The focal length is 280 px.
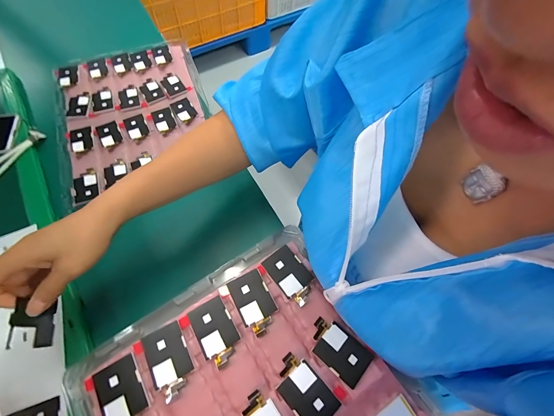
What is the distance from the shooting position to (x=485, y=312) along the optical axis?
15.0cm

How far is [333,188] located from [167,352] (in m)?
0.21

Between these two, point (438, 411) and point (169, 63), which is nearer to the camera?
point (438, 411)

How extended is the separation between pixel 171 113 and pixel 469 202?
46.5 centimetres

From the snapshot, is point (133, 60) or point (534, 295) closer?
point (534, 295)

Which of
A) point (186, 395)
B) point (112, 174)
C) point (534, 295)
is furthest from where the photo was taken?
point (112, 174)

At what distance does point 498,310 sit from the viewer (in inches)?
5.63

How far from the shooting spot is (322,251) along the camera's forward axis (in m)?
0.25

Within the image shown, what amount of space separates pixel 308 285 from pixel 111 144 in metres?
0.40

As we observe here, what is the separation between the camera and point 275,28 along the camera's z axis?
1605 millimetres

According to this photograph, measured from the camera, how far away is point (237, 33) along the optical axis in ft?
4.88

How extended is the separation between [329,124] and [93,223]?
0.24m

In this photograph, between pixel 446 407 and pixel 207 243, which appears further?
pixel 207 243

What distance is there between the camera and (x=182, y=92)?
52.1 cm

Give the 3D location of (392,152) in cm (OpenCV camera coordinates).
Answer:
(6.8, -3.3, 16.8)

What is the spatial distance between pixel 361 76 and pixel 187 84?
1.384 feet

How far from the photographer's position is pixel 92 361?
260mm

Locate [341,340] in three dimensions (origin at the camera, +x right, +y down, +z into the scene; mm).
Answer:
(60, 123, 264)

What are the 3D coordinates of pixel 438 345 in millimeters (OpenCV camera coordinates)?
(101, 86, 178)

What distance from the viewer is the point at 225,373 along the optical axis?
25.6 cm

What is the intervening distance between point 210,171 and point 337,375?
0.25 m

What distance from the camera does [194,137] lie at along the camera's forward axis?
333 millimetres

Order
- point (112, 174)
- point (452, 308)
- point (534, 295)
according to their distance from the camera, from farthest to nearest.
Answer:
point (112, 174), point (452, 308), point (534, 295)
